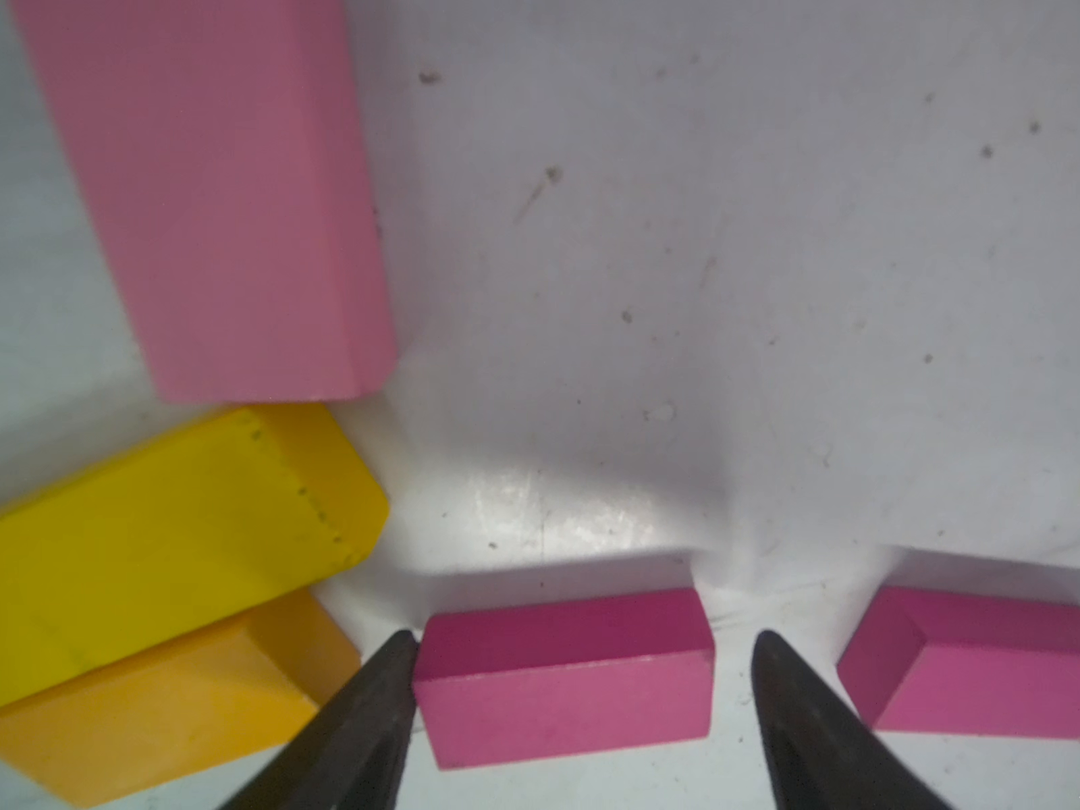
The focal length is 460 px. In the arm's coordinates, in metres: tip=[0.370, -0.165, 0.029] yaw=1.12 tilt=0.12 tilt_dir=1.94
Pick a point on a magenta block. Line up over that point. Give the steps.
Magenta block: pixel (563, 673)
Where the gripper would land: (592, 656)
Gap right in the image ≈ -0.006 m
Gap up in the image ≈ 0.004 m
Image right, in the arm's axes = (cos(yaw), sin(yaw)) = (cos(1.12), sin(1.12)) = (0.436, 0.900)
Image up, in the arm's axes = (-sin(yaw), cos(yaw)) = (-0.900, 0.436)
Move = gap right × image right + gap up × image up = -0.006 × (0.436, 0.900) + 0.004 × (-0.900, 0.436) = (-0.006, -0.004) m
New position = tip + move = (0.370, -0.165) + (-0.006, -0.004) = (0.364, -0.169) m
Distance to move = √((-0.006)² + (-0.004)²) = 0.007 m
Lined up to begin with (within 0.02 m)? 0.007 < 0.02, so yes
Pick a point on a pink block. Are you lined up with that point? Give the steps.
Pink block: pixel (222, 197)
Where the gripper would land: (592, 656)
Gap right in the image ≈ -0.044 m
Gap up in the image ≈ 0.083 m
Image right, in the arm's axes = (cos(yaw), sin(yaw)) = (cos(1.12), sin(1.12)) = (0.436, 0.900)
Image up, in the arm's axes = (-sin(yaw), cos(yaw)) = (-0.900, 0.436)
Move = gap right × image right + gap up × image up = -0.044 × (0.436, 0.900) + 0.083 × (-0.900, 0.436) = (-0.094, -0.003) m
New position = tip + move = (0.370, -0.165) + (-0.094, -0.003) = (0.276, -0.168) m
Distance to move = √((-0.094)² + (-0.003)²) = 0.094 m
Lined up (within 0.02 m)? 0.094 ≥ 0.02, so no
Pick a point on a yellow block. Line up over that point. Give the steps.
Yellow block: pixel (151, 541)
Where the gripper would land: (592, 656)
Gap right in the image ≈ -0.071 m
Gap up in the image ≈ 0.036 m
Image right, in the arm's axes = (cos(yaw), sin(yaw)) = (cos(1.12), sin(1.12)) = (0.436, 0.900)
Image up, in the arm's axes = (-sin(yaw), cos(yaw)) = (-0.900, 0.436)
Move = gap right × image right + gap up × image up = -0.071 × (0.436, 0.900) + 0.036 × (-0.900, 0.436) = (-0.063, -0.048) m
New position = tip + move = (0.370, -0.165) + (-0.063, -0.048) = (0.307, -0.213) m
Distance to move = √((-0.063)² + (-0.048)²) = 0.079 m
Lined up to begin with (within 0.02 m)? 0.079 ≥ 0.02, so no
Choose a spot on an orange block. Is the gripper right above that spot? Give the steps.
Orange block: pixel (165, 707)
Where the gripper would land: (592, 656)
Gap right in the image ≈ -0.081 m
Gap up in the image ≈ 0.001 m
Image right, in the arm's axes = (cos(yaw), sin(yaw)) = (cos(1.12), sin(1.12)) = (0.436, 0.900)
Image up, in the arm's axes = (-sin(yaw), cos(yaw)) = (-0.900, 0.436)
Move = gap right × image right + gap up × image up = -0.081 × (0.436, 0.900) + 0.001 × (-0.900, 0.436) = (-0.036, -0.072) m
New position = tip + move = (0.370, -0.165) + (-0.036, -0.072) = (0.334, -0.237) m
Distance to move = √((-0.036)² + (-0.072)²) = 0.080 m
Lined up (within 0.02 m)? 0.080 ≥ 0.02, so no
